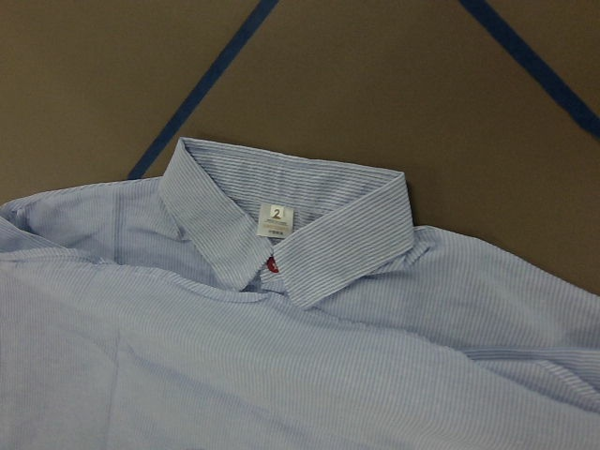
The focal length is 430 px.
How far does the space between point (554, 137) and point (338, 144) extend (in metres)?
0.128

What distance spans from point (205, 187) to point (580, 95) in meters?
0.241

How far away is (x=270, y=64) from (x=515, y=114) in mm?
158

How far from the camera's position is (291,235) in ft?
0.961

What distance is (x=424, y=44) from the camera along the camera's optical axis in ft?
0.861

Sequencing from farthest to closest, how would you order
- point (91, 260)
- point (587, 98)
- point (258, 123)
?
point (91, 260)
point (258, 123)
point (587, 98)

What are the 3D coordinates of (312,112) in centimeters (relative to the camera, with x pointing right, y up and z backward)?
(0.8, 7.4, -29.0)

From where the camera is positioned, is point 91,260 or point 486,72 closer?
point 486,72

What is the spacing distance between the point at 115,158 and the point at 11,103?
113mm

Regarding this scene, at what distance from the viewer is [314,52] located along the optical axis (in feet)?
0.928

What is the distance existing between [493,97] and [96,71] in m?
0.285

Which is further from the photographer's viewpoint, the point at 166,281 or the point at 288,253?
the point at 166,281

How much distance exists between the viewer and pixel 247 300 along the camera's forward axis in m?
0.306

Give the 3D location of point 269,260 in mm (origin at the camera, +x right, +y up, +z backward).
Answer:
(-22, -26, -304)

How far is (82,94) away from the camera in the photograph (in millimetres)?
339

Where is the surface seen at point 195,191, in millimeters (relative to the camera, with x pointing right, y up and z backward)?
(-77, 23, -316)

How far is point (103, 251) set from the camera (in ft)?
1.149

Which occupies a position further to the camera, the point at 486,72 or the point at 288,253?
the point at 288,253

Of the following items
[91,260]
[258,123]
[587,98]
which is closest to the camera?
[587,98]

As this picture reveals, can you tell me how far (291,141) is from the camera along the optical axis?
0.297m

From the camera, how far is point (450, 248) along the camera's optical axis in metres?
0.273

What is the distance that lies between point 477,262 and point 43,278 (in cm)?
32.9

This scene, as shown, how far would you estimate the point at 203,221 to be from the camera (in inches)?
12.50
